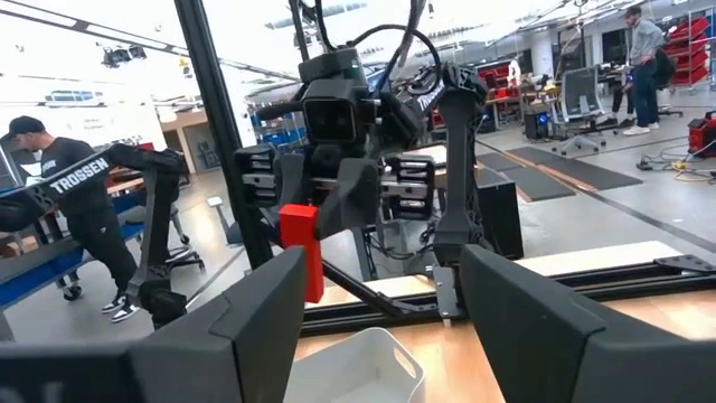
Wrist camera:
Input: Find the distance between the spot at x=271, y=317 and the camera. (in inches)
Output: The spot at x=271, y=317 sits about 2.7 inches away.
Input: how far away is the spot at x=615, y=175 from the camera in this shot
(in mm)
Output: 3673 millimetres from the camera.
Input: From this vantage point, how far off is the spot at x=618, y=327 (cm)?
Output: 5.8 centimetres or so.
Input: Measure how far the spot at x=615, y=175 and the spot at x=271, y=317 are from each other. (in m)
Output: approx 4.516 metres
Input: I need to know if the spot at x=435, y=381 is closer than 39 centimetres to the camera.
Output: no
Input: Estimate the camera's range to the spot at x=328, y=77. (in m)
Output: About 0.332 metres.
